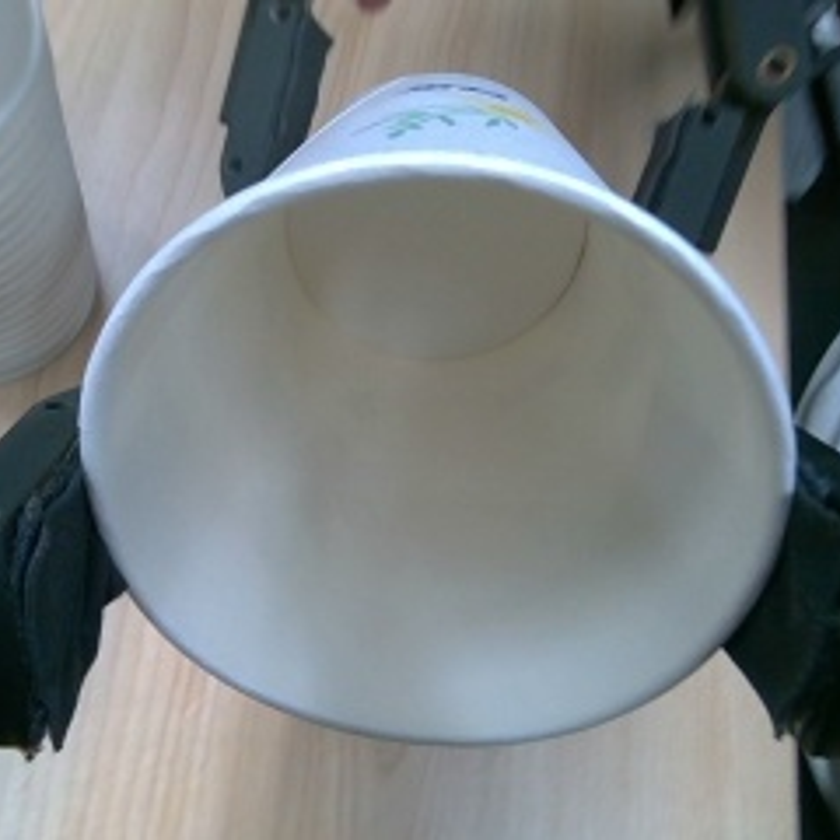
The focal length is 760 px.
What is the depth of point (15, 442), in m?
0.086
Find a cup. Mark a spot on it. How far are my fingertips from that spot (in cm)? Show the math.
Where the fingertips would meet: at (375, 470), depth ≈ 11.4 cm
Cup: at (435, 456), depth ≈ 13.6 cm
Ahead = object depth - fingertip depth = 13.6 - 11.4 = 2.2 cm
Right of the fingertips ≈ 1.3 cm
Down from the fingertips ≈ -0.1 cm
Total distance = √(ahead² + right² + down²) = √(2.2² + 1.3² + (-0.1)²) = 2.6 cm
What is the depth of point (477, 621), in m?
0.100
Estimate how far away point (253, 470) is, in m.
0.114
